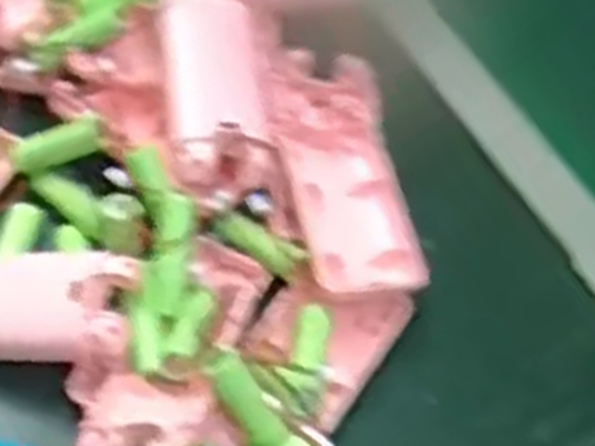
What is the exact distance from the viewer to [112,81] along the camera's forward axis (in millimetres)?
530

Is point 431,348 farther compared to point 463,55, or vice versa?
point 463,55

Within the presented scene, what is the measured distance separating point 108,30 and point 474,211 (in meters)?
0.182

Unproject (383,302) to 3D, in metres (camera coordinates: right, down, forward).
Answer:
(0.035, 0.032, 0.500)

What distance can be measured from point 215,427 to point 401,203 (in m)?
0.135

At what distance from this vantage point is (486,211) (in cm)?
55.1

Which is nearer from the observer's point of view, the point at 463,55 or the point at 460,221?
the point at 460,221

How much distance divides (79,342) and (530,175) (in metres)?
0.242

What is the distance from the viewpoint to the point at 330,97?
0.538 m

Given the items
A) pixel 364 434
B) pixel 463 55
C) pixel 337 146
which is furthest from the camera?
pixel 463 55

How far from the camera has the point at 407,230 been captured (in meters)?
0.509

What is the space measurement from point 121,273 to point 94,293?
1.3cm

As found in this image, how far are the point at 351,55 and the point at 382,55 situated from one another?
0.070ft

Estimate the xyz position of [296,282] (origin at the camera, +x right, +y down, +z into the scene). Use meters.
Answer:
(-0.001, 0.025, 0.496)

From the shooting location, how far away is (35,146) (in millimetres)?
511

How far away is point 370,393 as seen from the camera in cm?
48.2

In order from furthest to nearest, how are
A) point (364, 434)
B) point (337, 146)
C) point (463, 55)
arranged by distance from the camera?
point (463, 55)
point (337, 146)
point (364, 434)

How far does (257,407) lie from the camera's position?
42.9 cm

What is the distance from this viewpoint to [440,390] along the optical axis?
49.3 cm

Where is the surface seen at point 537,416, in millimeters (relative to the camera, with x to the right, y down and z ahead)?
(96, 78, 496)

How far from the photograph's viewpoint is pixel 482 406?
49.2 cm

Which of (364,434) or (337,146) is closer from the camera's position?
(364,434)

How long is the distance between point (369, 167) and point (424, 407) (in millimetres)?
107
